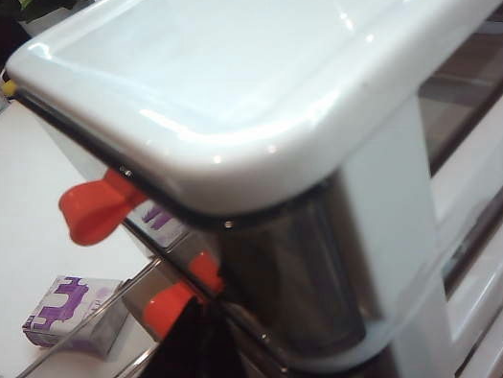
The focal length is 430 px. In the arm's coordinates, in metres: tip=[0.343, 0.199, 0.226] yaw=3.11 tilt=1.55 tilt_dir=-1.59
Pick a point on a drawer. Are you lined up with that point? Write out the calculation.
Drawer: pixel (318, 109)
Spot straight below the gripper: (206, 316)
Gap right in the image ≈ 0.033 m
Gap up in the image ≈ -0.006 m (measured parallel to the ground, though from here the point appears above the landing spot)
Image right, in the arm's axes = (cos(yaw), sin(yaw)) = (cos(3.11), sin(3.11)) = (-1.000, 0.032)
Image up, in the arm's axes = (-sin(yaw), cos(yaw)) = (-0.032, -1.000)
Move = gap right · image right + gap up · image up = 0.033 · (-1.000, 0.032) + (-0.006) · (-0.032, -1.000) = (-0.033, 0.007) m
New position = tip + move = (0.343, 0.199) + (-0.033, 0.007) = (0.310, 0.206) m
Distance to move = √((-0.033)² + 0.007²) = 0.034 m
Lined up (within 0.02 m)? 0.034 ≥ 0.02, so no
